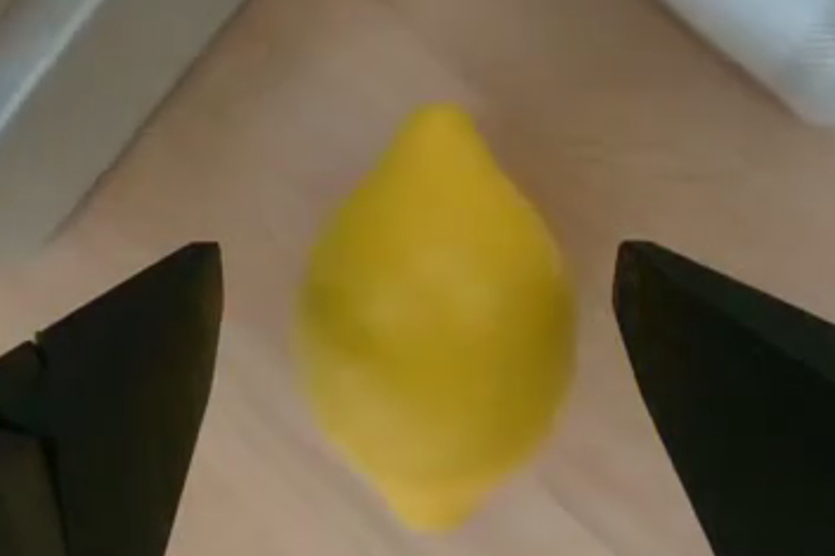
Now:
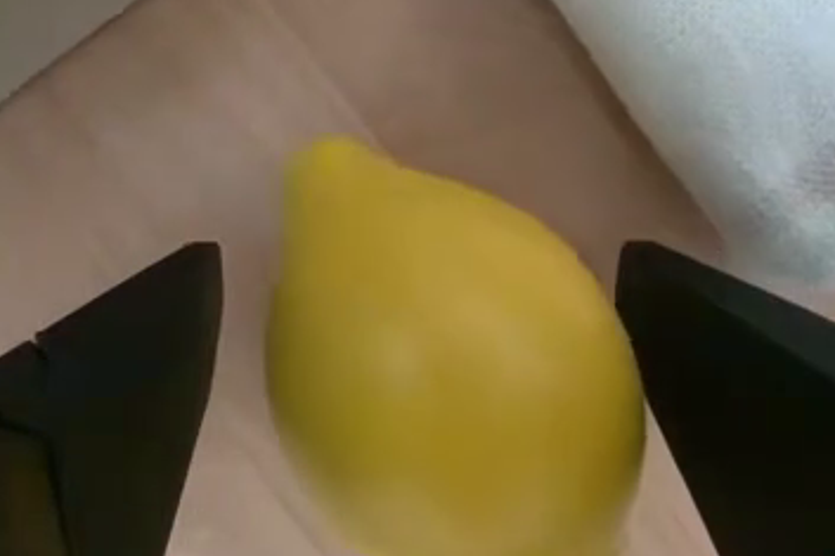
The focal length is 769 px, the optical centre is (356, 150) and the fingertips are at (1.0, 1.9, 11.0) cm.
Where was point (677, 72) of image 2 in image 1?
out of view
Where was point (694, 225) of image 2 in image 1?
[750, 88]
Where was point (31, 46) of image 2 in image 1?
[179, 51]
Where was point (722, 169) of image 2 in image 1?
[753, 31]
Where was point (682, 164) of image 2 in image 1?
[720, 35]
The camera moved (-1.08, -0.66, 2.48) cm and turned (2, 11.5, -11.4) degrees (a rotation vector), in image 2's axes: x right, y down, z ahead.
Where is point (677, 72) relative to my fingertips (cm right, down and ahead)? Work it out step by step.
Same point in image 1: out of view, so can't triangulate
Estimated depth ≈ 10.1 cm
Right of the camera = (x - centre x) · depth / focal length = (677 - 356) · 10.1 / 769 = 4.2 cm
Down from the camera = (y - centre y) · depth / focal length = (72 - 150) · 10.1 / 769 = -1.0 cm
Offset = (right, down, depth) - fingertips = (4.2, -1.0, 10.1) - (1.0, 1.9, 11.0) = (3.2, -2.9, -0.9) cm
Between the fingers? no
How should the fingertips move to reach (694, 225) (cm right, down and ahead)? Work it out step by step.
Same point in image 1: (750, 88)
Lens distortion: small
With the camera's turn undone = (750, 88) rotated by (-2, -11.5, 11.4) degrees = (573, 177)
Disparity in x = 573 - 694 = -121 px
Pixels from centre = 573 - 356 = 217 px
Depth = (focal length · move right - pixels from centre · move ahead) / disparity = (769 · (-1.08) - 217 · 2.48) / (-121) = (-830.52 - 538.16) / (-121) = -1368.68 / (-121) = 11.3 cm
Right of the camera = (x - centre x) · depth / focal length = (694 - 356) · 11.3 / 769 = 5.0 cm
Down from the camera = (y - centre y) · depth / focal length = (225 - 150) · 11.3 / 769 = 1.1 cm
Offset = (right, down, depth) - fingertips = (5.0, 1.1, 11.3) - (1.0, 1.9, 11.0) = (4.0, -0.8, 0.3) cm
Between the fingers? maybe
